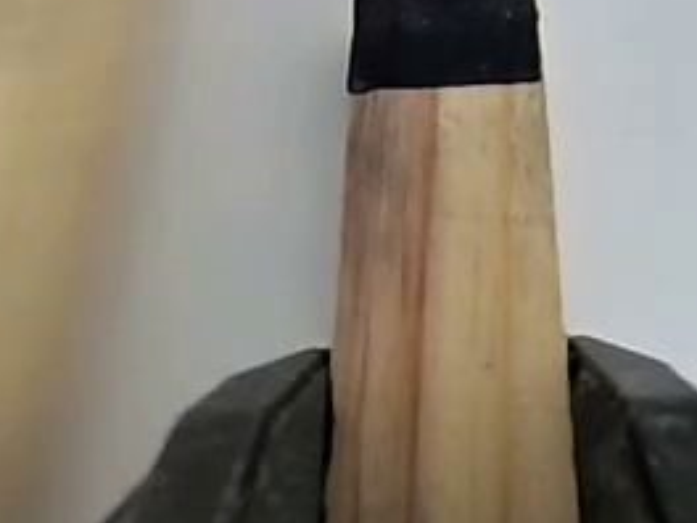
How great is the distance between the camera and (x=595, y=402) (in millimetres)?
84

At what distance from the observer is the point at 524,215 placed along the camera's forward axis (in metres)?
0.097

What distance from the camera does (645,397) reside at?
7.8 centimetres

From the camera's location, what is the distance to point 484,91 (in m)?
0.106

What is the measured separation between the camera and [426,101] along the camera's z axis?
0.106 m

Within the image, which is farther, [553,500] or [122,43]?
[122,43]

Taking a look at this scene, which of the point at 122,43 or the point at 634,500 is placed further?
the point at 122,43

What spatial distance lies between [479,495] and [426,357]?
1.7cm

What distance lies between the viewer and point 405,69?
10.9 centimetres

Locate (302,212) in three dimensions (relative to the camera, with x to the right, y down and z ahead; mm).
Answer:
(-7, -7, 122)

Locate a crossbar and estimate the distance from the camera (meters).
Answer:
[439, 373], 0.090 meters

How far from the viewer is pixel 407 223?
0.326ft

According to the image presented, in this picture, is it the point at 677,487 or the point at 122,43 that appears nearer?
the point at 677,487

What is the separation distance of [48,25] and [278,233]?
4.1 centimetres

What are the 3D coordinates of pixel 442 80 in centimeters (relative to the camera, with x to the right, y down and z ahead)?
(1.3, -2.4, 10.7)

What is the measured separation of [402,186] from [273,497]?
4.3cm

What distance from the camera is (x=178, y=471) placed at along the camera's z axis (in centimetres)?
7.6
